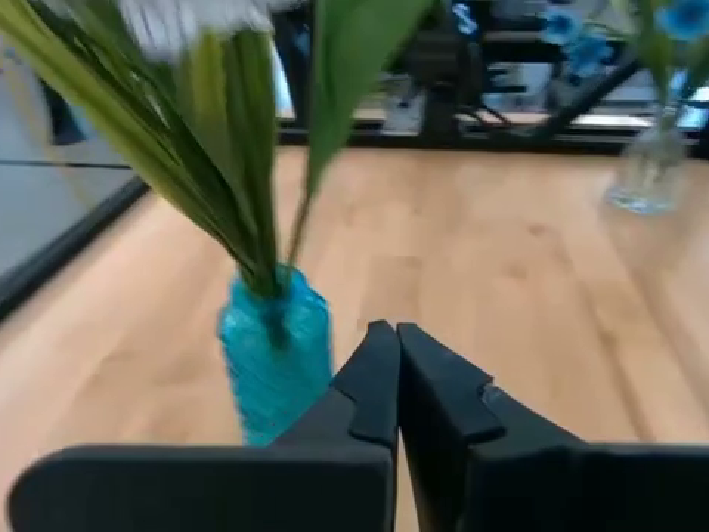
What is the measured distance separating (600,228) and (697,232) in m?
0.098

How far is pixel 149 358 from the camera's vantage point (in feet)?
1.215

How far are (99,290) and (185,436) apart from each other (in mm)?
208

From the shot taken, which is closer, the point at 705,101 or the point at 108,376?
the point at 108,376

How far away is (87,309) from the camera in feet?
1.389

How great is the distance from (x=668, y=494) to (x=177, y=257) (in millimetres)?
501

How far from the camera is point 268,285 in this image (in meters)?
0.209

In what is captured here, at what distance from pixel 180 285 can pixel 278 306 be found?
269mm

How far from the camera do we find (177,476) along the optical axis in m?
0.035

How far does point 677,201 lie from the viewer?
55.9cm

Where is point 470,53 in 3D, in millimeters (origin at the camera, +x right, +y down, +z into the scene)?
(149, -274, 619)

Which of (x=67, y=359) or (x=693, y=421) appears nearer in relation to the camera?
(x=693, y=421)

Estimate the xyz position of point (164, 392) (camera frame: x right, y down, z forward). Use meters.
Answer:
(-0.137, 0.091, 0.341)

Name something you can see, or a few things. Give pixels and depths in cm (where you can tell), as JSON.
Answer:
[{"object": "teal vase", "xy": [271, 355], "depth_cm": 22.2}, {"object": "clear vase", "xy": [644, 175]}]

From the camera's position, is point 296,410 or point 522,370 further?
point 522,370

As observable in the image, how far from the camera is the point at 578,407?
12.68 inches

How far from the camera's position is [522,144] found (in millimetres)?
697

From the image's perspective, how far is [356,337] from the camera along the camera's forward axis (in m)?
0.385
